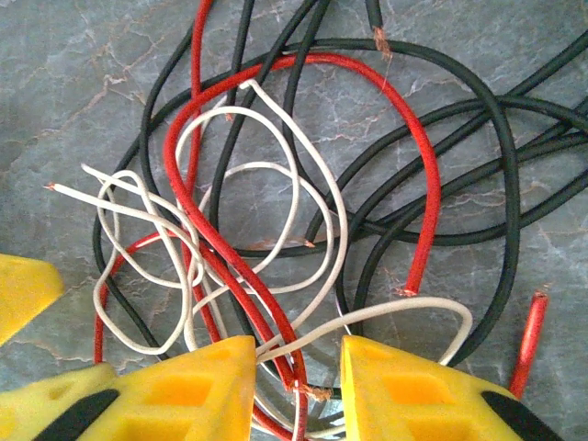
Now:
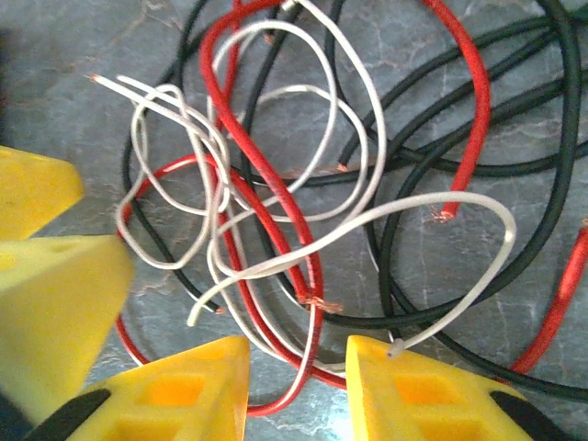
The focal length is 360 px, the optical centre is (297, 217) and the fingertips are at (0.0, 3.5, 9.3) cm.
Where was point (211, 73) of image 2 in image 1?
[174, 164]
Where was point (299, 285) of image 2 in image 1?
[284, 373]
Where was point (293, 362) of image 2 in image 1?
[282, 436]
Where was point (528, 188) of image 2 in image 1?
[484, 254]
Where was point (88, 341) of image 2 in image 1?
out of view
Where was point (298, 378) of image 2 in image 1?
out of view
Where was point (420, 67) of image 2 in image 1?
[374, 142]
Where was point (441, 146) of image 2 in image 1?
[401, 219]
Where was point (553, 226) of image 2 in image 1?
[509, 291]
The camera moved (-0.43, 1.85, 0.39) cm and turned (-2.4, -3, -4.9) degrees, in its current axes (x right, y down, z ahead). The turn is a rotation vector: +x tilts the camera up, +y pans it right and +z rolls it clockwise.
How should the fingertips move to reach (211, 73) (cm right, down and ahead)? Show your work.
In image 1: (174, 164)
Lens distortion: small
Without the rotation = (174, 164) rotated by (2.4, 3, 4.9) degrees = (199, 140)
Disparity in y = 140 - 73 = 67 px
Pixels from centre = 140 - 217 = -77 px
Depth = (focal length · move down - pixels from centre · move ahead) / disparity = (360 · 1.85 - (-77) · 0.39) / 67 = (666 - (-30.03)) / 67 = 696.03 / 67 = 10.4 cm
Right of the camera = (x - centre x) · depth / focal length = (211 - 297) · 10.4 / 360 = -2.5 cm
Down from the camera = (y - centre y) · depth / focal length = (73 - 217) · 10.4 / 360 = -4.2 cm
Offset = (right, down, depth) - fingertips = (-2.5, -4.2, 10.4) - (0.0, 3.5, 9.3) = (-2.5, -7.7, 1.1) cm
Would the fingertips close on that exact spot? no
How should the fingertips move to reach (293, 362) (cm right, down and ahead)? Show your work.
In image 1: (282, 436)
Lens distortion: small
Without the rotation = (282, 436) rotated by (2.4, 3, 4.9) degrees = (283, 414)
Disparity in y = 414 - 362 = 52 px
Pixels from centre = 414 - 217 = 197 px
Depth = (focal length · move down - pixels from centre · move ahead) / disparity = (360 · 1.85 - 197 · 0.39) / 52 = (666 - 76.83) / 52 = 589.17 / 52 = 11.3 cm
Right of the camera = (x - centre x) · depth / focal length = (293 - 297) · 11.3 / 360 = -0.1 cm
Down from the camera = (y - centre y) · depth / focal length = (362 - 217) · 11.3 / 360 = 4.6 cm
Offset = (right, down, depth) - fingertips = (-0.1, 4.6, 11.3) - (0.0, 3.5, 9.3) = (-0.1, 1.1, 2.0) cm
Would the fingertips close on that exact spot? no
